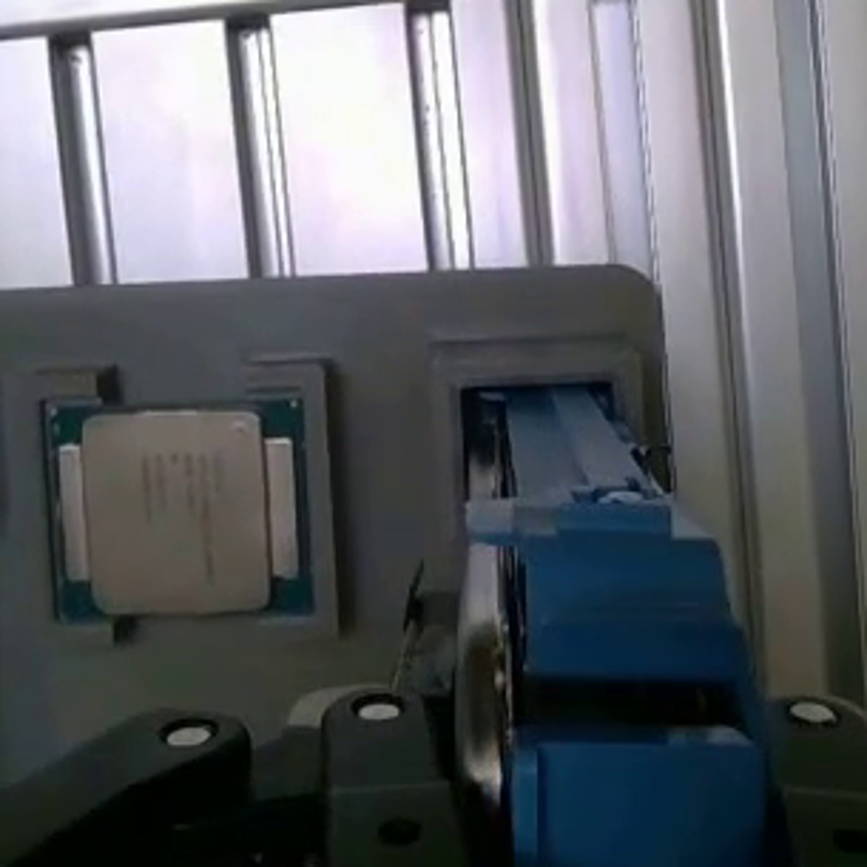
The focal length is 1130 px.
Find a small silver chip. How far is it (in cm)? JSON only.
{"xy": [174, 481], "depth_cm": 22.7}
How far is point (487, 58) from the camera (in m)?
0.24
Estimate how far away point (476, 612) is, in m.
0.13
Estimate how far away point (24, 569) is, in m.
0.24
